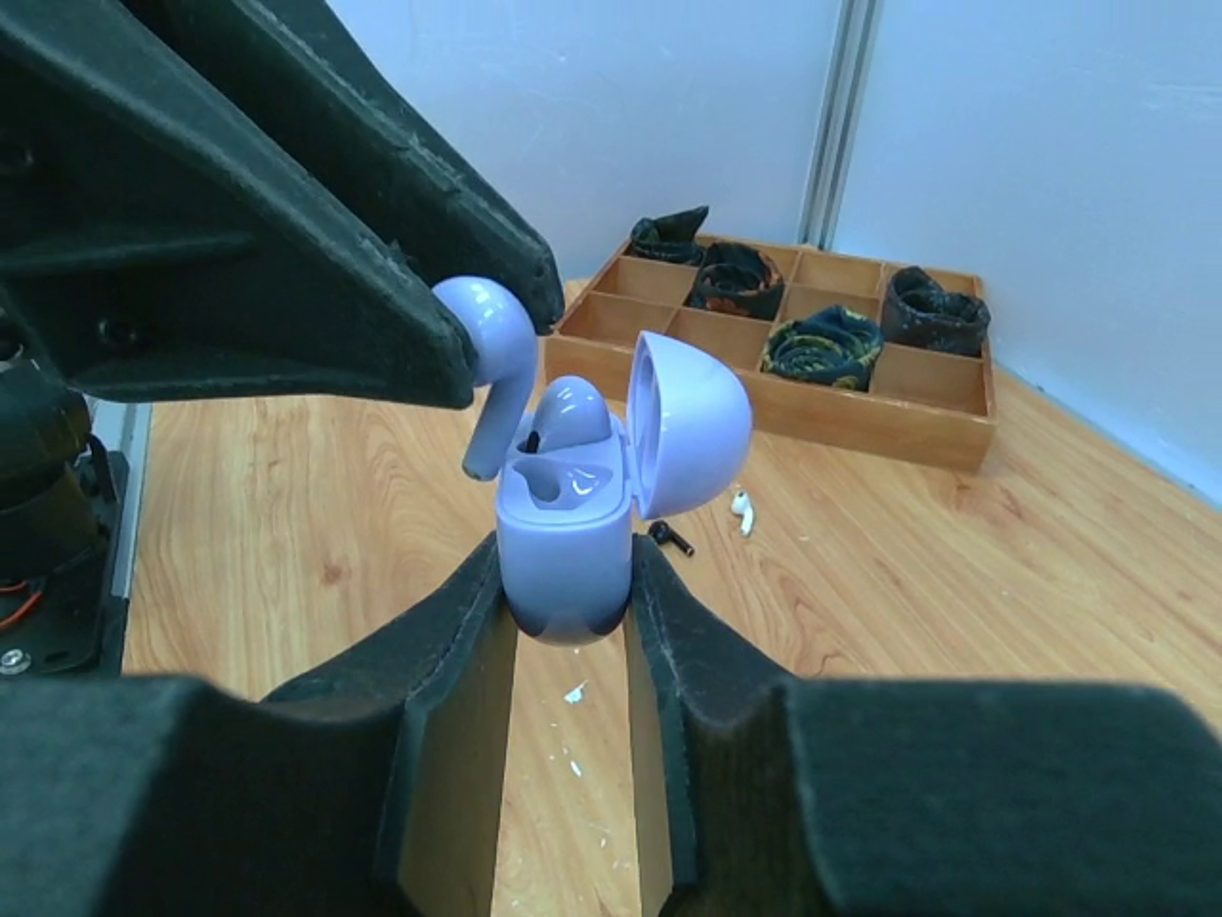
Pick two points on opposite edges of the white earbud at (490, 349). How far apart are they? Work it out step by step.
True span ≈ 2.6 cm
Edges: (479, 277), (507, 449)
Apparent span = √((507 - 479)² + (449 - 277)²) = 174 px
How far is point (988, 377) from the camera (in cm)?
56.7
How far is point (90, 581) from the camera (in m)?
0.43
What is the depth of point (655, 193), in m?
0.81
